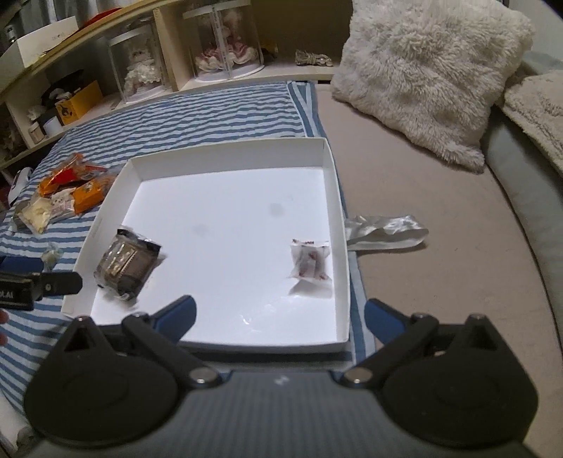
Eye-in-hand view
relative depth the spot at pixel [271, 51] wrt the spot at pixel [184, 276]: 36.0 cm
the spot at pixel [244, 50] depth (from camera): 54.4 cm
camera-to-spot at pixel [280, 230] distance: 31.6 cm
